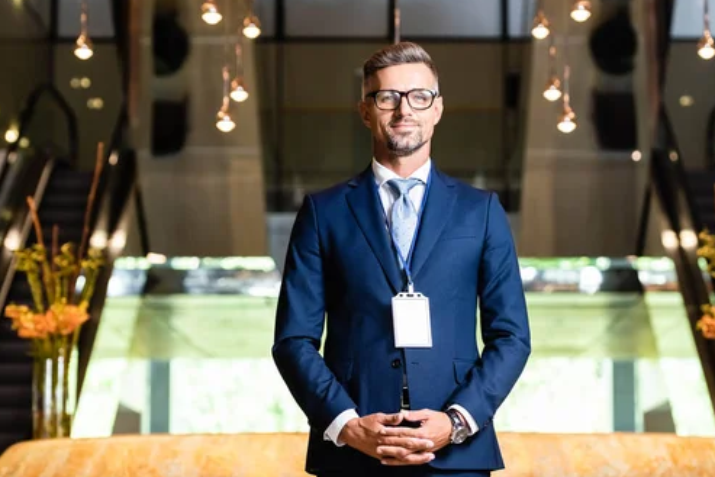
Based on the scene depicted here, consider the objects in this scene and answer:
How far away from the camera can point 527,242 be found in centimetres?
1223

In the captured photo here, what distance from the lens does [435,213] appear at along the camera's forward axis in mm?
2459

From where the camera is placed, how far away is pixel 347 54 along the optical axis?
13.2 meters

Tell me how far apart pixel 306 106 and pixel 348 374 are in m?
10.5

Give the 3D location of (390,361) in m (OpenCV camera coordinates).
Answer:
(0.06, 0.21, 2.36)

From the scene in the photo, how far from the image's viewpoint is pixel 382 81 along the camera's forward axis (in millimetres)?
2445

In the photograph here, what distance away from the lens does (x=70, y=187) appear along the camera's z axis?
11408 mm

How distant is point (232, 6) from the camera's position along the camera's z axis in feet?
41.6

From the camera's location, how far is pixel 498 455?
2384 millimetres

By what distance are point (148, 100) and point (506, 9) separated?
140 inches

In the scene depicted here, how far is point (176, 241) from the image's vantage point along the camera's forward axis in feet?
39.3

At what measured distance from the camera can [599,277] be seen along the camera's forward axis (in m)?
11.7

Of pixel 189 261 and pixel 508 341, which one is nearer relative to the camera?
pixel 508 341

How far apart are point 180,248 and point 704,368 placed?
5.11 metres

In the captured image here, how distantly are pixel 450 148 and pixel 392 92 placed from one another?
10.1 meters

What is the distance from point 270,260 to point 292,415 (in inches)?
67.5

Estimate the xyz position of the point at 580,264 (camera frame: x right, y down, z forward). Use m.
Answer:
(1.93, 0.23, 11.75)

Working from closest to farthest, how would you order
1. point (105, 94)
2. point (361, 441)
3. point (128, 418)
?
1. point (361, 441)
2. point (128, 418)
3. point (105, 94)

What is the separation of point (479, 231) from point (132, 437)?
1.56 m

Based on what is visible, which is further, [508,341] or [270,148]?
[270,148]

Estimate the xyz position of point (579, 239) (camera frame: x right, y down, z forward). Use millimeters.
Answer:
(1978, 13, 12147)

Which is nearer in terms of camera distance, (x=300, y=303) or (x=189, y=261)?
(x=300, y=303)

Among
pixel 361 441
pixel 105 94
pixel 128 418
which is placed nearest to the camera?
pixel 361 441
